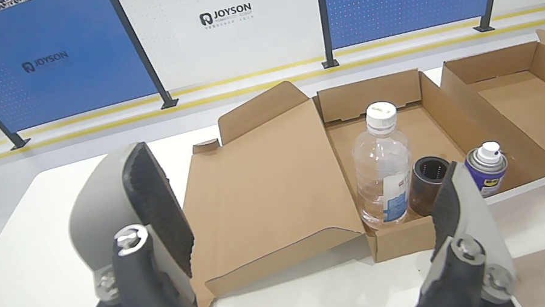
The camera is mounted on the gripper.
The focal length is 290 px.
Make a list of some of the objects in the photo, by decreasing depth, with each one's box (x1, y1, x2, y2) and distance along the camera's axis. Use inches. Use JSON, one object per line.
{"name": "black cylindrical part", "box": [410, 156, 449, 216], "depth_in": 15.1}
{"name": "blue spray can", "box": [465, 142, 508, 197], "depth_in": 12.7}
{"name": "clear plastic bottle", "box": [353, 102, 411, 229], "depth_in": 12.1}

